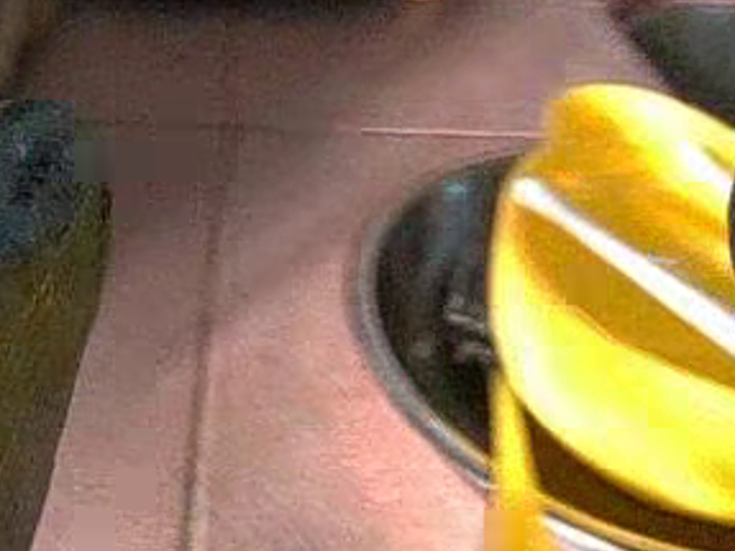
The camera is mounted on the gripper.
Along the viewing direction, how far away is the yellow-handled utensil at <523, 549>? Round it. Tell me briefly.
Roughly 19cm.
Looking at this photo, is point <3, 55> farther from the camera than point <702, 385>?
Yes.
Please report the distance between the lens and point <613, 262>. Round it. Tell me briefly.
That's 21cm.
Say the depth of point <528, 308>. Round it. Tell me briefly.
The camera is 21cm from point <528, 308>.
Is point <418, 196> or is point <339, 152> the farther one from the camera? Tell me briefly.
point <339, 152>
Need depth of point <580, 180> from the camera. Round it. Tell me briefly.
Roughly 26cm.
